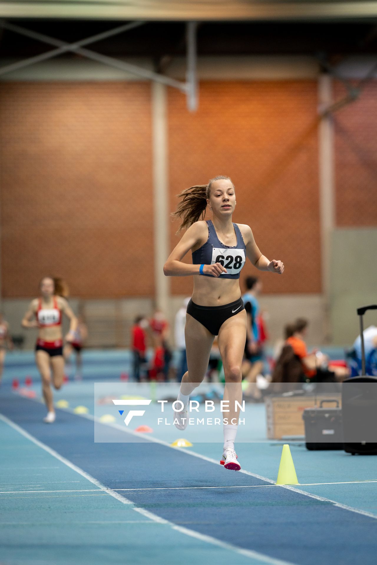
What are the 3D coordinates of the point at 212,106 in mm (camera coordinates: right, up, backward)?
(911, 6782, -29844)

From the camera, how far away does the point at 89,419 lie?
1148 centimetres

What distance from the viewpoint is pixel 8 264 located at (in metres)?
29.4

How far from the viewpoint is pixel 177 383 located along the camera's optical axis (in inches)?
732

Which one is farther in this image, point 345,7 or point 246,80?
point 246,80

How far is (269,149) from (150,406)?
18758 millimetres

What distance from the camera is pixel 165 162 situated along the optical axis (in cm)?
2959

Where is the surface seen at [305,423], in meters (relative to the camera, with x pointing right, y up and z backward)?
(1.19, -1.43, -7.90)

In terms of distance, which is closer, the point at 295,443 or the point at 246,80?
the point at 295,443

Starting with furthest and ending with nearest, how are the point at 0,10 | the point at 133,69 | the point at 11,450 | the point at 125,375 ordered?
the point at 133,69 → the point at 125,375 → the point at 0,10 → the point at 11,450

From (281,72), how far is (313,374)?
70.0 ft

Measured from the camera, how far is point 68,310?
11.0 meters

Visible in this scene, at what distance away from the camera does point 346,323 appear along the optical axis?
2955 centimetres

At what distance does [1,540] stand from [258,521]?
1482mm

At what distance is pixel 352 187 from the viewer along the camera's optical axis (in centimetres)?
3031

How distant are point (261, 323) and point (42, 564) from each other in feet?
50.7

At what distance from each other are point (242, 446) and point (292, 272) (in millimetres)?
22227

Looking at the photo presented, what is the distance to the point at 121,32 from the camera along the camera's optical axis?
90.1ft

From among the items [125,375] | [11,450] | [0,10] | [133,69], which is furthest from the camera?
[133,69]

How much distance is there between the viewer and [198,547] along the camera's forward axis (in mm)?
4023

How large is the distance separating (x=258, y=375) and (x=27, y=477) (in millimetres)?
8152

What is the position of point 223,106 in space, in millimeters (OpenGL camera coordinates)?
(1354, 6781, -29891)

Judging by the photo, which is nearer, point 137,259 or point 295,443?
point 295,443
